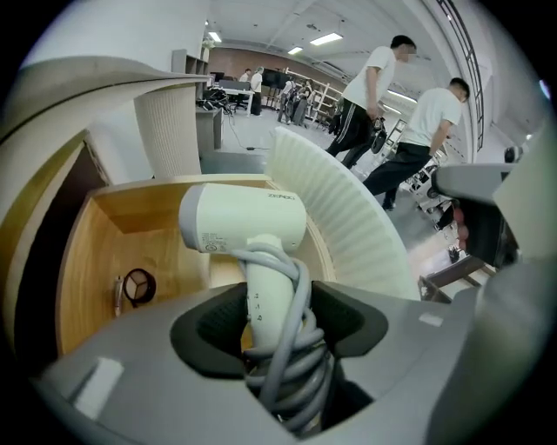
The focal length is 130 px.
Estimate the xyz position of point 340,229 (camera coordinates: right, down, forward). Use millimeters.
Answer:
(66, 10, 129)

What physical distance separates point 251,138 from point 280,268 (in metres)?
2.91

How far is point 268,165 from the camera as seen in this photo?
0.18m

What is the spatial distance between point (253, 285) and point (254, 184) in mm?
140

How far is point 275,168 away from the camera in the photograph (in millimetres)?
177

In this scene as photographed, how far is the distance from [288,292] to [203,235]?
2.99 inches

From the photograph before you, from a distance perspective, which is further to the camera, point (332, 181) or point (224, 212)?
point (332, 181)

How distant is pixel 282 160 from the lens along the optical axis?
164mm

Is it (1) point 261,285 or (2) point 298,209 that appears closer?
(1) point 261,285

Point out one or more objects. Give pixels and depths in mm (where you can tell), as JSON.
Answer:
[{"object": "open wooden drawer", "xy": [88, 253]}, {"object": "cream hair dryer", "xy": [244, 221], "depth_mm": 99}]

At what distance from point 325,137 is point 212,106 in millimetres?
3954

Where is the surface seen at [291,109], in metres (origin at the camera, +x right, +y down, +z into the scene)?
(0.446, -3.622, 3.524)

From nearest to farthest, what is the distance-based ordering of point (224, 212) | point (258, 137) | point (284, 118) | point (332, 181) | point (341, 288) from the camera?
point (341, 288) < point (224, 212) < point (332, 181) < point (258, 137) < point (284, 118)

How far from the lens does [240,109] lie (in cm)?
397.8

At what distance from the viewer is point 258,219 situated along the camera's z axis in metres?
0.10

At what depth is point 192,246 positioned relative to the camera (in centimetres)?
9.8

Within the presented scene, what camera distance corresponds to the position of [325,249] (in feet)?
0.48

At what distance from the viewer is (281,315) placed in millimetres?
71
